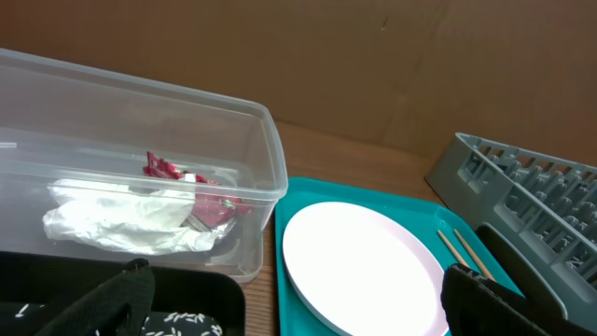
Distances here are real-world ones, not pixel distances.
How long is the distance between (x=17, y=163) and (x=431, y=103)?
0.646m

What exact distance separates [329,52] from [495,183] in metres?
0.351

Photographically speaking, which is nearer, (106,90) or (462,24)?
(106,90)

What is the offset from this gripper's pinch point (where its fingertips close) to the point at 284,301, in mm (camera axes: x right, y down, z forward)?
(-12, 82, 167)

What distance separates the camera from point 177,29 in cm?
51.1

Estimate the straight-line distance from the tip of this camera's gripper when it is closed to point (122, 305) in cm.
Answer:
4.8

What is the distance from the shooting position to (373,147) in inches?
25.77

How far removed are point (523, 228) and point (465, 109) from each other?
0.324 meters

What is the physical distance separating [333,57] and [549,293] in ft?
1.540

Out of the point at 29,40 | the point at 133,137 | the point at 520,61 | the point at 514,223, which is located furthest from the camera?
the point at 520,61

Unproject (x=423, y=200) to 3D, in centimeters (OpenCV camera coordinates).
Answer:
(19.6, 4.9, 47.7)

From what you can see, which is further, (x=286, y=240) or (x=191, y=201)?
(x=286, y=240)

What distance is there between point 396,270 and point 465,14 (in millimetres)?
479

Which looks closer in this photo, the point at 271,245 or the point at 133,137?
the point at 271,245

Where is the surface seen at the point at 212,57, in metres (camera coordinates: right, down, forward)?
(-0.156, -0.199, 0.540)

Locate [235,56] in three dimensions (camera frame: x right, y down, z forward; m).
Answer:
(-0.114, -0.202, 0.542)

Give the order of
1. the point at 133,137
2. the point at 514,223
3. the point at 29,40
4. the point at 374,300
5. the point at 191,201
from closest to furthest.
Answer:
the point at 191,201
the point at 374,300
the point at 133,137
the point at 514,223
the point at 29,40

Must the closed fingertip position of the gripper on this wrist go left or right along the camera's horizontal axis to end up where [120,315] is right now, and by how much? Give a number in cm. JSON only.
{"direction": "left", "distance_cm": 4.7}

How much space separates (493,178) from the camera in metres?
0.456

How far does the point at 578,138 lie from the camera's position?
71.7cm

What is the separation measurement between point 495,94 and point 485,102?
0.078ft

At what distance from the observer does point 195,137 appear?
0.380m

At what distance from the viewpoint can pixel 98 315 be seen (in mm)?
70

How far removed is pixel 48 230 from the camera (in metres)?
0.238

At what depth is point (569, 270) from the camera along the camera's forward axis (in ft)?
1.140

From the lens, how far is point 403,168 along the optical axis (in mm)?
608

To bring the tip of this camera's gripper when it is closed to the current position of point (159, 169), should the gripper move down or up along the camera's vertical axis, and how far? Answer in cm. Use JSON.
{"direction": "up", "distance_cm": 3.3}
